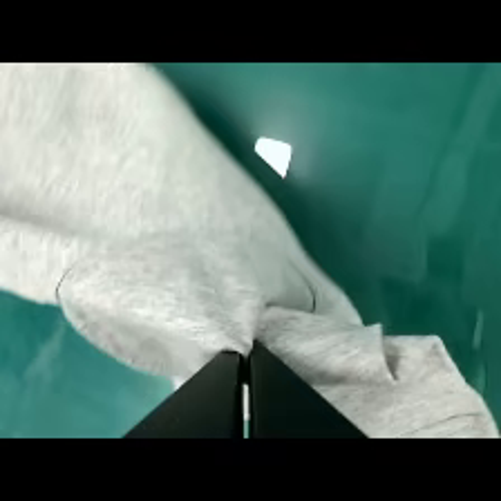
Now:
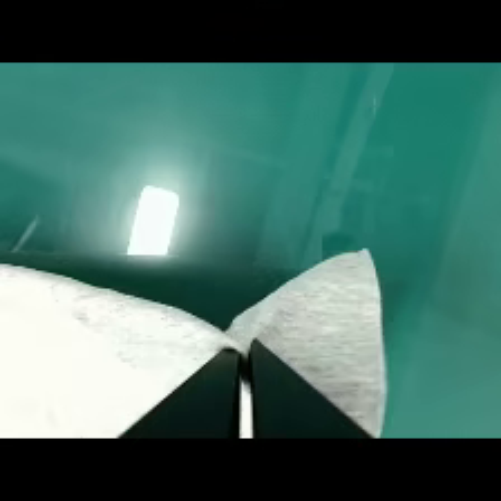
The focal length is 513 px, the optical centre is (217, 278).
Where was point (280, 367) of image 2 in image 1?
on the gripper
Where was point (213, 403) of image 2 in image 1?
on the gripper
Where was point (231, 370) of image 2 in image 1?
on the gripper
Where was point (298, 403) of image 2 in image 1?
on the gripper
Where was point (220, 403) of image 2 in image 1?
on the gripper
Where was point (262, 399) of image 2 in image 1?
on the gripper
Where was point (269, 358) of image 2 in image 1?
on the gripper
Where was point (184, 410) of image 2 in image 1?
on the gripper
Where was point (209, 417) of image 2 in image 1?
on the gripper
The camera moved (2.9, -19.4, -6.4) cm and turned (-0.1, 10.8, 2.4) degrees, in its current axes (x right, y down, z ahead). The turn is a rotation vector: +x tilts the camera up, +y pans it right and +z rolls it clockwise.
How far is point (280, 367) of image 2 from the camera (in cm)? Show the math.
In image 1: it moves with the camera, so can't triangulate
Depth by eye: about 14.5 cm
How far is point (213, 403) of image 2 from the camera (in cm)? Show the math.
In image 1: it moves with the camera, so can't triangulate
Depth by eye: about 11.9 cm
